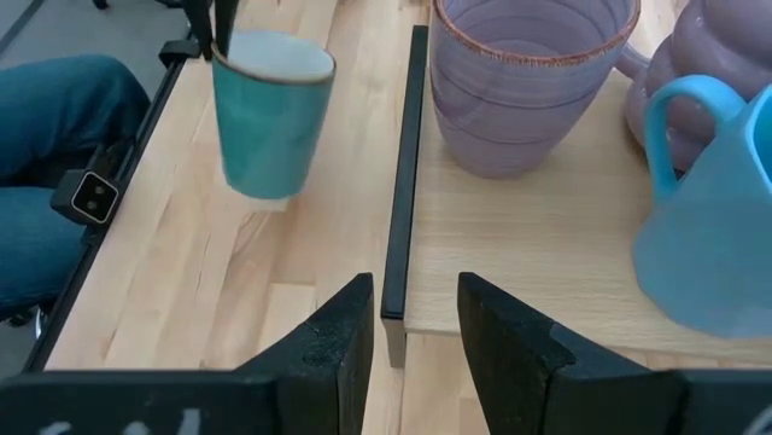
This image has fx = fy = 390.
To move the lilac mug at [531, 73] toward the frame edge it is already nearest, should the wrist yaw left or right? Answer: left
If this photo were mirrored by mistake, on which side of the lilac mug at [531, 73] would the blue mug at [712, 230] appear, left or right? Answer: left
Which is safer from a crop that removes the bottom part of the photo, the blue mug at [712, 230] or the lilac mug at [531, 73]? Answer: the lilac mug
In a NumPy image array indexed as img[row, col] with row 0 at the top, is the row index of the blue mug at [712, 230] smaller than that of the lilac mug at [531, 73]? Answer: no
